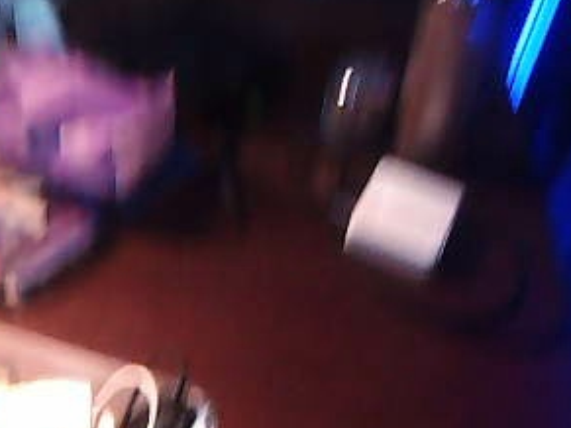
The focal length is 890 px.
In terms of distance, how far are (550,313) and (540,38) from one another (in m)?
0.448

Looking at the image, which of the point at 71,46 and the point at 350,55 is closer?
the point at 71,46

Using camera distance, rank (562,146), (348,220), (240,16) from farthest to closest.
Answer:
(562,146) > (240,16) > (348,220)

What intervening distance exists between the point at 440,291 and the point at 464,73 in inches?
7.19

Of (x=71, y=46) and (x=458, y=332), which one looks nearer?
(x=458, y=332)

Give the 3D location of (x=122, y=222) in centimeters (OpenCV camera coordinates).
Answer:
(-13.7, 0.7, 74.8)

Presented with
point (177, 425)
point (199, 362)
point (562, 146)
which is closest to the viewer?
point (177, 425)

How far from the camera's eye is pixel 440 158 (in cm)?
81.2

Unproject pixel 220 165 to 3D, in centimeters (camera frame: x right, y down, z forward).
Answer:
(-5.9, -4.4, 80.9)

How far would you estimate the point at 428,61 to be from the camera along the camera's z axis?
747mm

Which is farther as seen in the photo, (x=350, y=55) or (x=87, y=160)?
(x=350, y=55)

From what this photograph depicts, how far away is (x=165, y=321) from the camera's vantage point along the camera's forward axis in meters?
0.685

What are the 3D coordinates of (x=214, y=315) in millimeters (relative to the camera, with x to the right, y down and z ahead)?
(-55, 78, 693)

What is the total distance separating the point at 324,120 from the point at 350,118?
1.30 inches

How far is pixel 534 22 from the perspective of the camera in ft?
3.413

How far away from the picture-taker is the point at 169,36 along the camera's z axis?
870mm

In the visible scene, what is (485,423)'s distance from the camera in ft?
2.149

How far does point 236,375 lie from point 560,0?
64.3cm

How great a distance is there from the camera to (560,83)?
1121 mm

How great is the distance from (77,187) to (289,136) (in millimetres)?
211

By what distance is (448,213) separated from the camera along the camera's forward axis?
2.499ft

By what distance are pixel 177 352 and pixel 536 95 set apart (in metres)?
0.668

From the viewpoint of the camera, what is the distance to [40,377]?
0.573m
